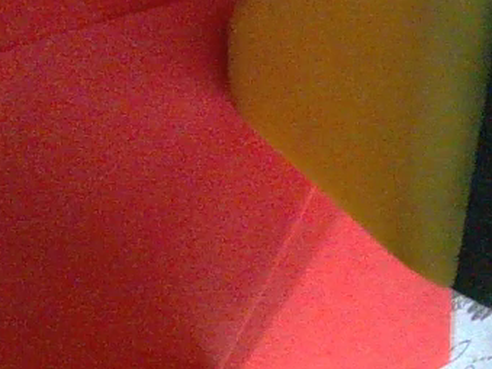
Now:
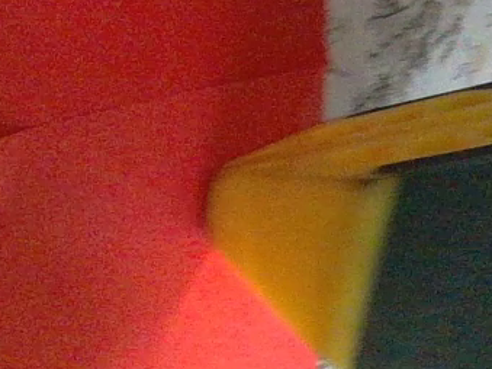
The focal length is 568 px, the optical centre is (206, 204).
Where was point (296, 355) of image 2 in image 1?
[413, 282]
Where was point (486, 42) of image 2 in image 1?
out of view
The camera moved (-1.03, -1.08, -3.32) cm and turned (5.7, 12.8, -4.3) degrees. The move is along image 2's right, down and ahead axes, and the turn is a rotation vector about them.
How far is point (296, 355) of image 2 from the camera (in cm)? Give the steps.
Same point in image 1: (413, 282)
Lens distortion: small
Without the rotation = (413, 282) rotated by (-5.7, -12.8, 4.3) degrees = (272, 345)
Disparity in x = 272 - 296 = -24 px
Pixels from centre = 272 - 206 = 66 px
Depth = (focal length × move right - pixels from centre × move ahead) / disparity = (568 × (-1.03) - 66 × (-3.32)) / (-24) = (-585.04 - (-219.12)) / (-24) = -365.92 / (-24) = 15.2 cm
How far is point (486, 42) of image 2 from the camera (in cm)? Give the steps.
Same point in image 1: out of view, so can't triangulate
Depth ≈ 18.8 cm
